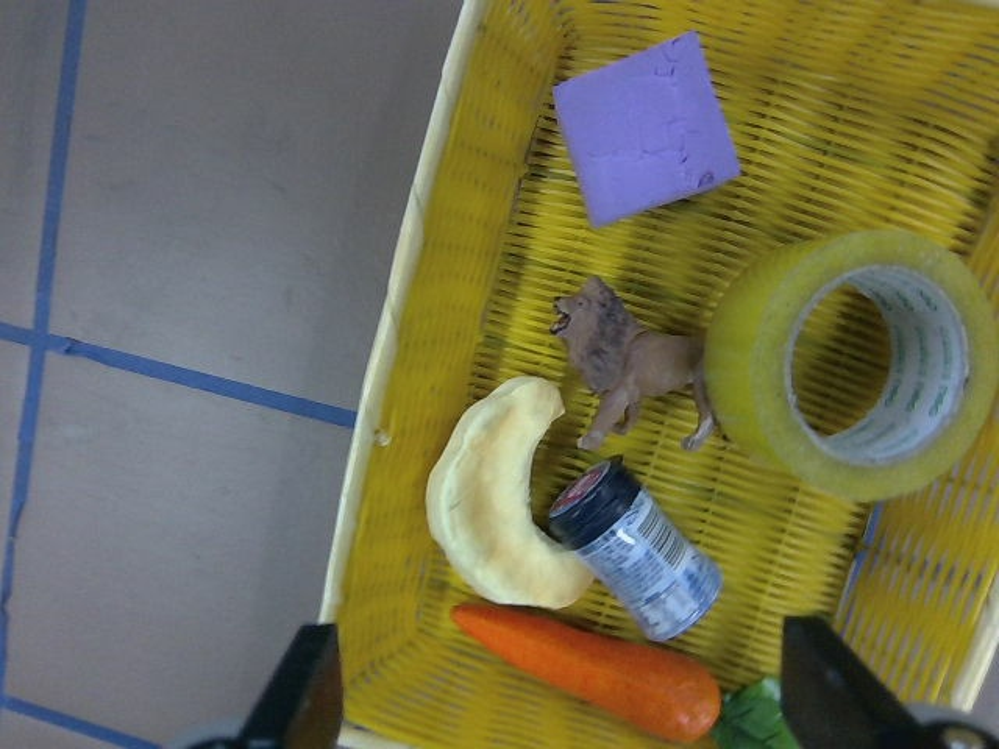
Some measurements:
Question: How far off are the gripper fingertips from the roll at pixel 931,409?
a: 107 mm
b: 23 mm
c: 233 mm
d: 49 mm
Answer: c

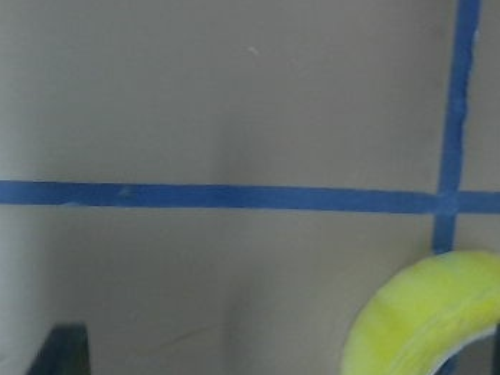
Question: How far off are the gripper fingertips from the roll at pixel 441,305?
a: 117 mm
b: 66 mm
Answer: a

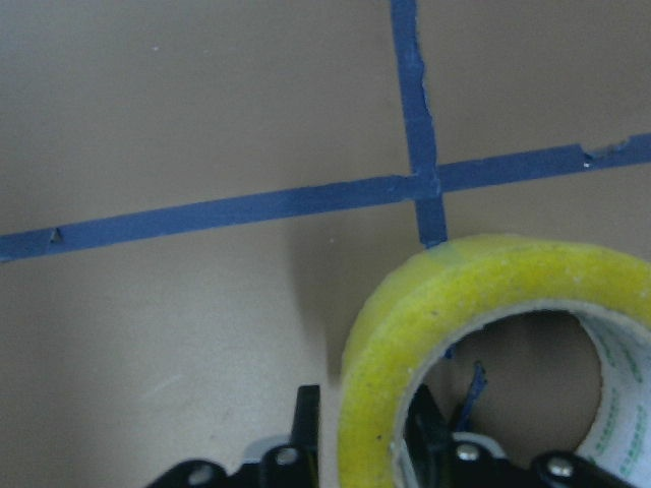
Question: How far off are the gripper fingertips from the roll at pixel 466,284?
a: 41 mm
b: 69 mm
Answer: b

